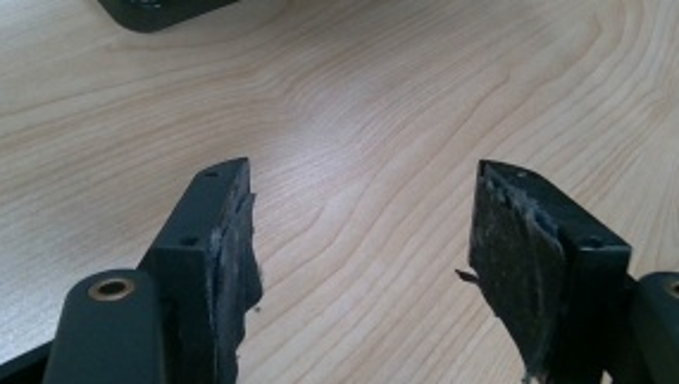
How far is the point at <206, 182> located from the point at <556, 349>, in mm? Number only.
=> 65
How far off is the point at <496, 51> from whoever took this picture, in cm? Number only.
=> 30.2
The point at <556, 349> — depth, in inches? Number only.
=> 3.1
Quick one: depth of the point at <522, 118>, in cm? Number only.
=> 28.4
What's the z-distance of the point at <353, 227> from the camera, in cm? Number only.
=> 20.2
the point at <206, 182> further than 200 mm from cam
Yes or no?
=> no
